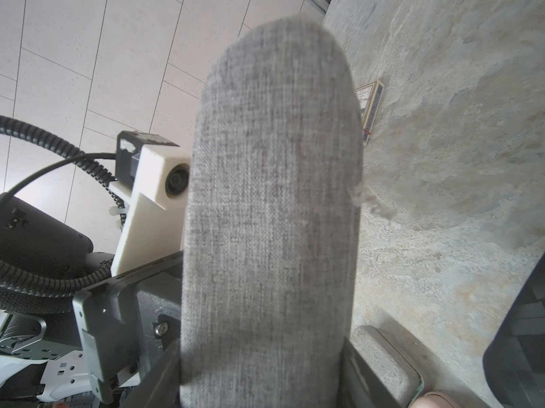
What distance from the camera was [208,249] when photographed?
0.229 feet

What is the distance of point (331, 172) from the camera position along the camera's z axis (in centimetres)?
6.7

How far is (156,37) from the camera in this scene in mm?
526

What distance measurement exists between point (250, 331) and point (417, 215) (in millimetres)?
277

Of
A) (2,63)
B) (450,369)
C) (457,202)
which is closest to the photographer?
(450,369)

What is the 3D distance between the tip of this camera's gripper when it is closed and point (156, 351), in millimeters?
75

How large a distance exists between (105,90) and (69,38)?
0.341 feet

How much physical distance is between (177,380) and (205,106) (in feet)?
0.28

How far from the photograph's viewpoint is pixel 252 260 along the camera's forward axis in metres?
0.07

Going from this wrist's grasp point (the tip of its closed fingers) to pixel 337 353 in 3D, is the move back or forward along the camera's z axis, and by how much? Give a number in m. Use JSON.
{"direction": "back", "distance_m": 0.018}

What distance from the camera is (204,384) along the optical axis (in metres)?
0.07

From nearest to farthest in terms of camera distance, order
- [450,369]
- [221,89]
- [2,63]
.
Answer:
[221,89] < [450,369] < [2,63]

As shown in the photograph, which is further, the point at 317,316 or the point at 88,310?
the point at 88,310

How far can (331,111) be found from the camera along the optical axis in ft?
0.22

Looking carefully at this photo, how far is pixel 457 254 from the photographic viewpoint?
0.782 ft

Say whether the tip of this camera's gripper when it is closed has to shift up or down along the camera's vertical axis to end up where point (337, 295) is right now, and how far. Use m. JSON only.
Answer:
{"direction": "up", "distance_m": 0.028}

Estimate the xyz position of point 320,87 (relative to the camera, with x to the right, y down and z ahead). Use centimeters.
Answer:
(1.3, -3.0, 6.6)

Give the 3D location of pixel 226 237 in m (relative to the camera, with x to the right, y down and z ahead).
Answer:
(-0.014, 0.010, 0.069)

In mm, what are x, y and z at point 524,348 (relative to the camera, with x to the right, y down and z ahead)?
(172, 93, 165)

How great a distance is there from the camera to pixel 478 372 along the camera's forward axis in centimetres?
20.2

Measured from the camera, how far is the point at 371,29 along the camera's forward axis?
1.437 ft

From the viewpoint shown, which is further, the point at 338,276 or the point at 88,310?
the point at 88,310

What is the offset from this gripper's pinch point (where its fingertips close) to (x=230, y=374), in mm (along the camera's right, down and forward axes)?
(-7, -5, -23)

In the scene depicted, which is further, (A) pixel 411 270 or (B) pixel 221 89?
(A) pixel 411 270

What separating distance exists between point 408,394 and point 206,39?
0.70 meters

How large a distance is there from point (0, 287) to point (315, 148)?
0.695ft

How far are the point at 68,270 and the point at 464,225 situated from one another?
1.181 ft
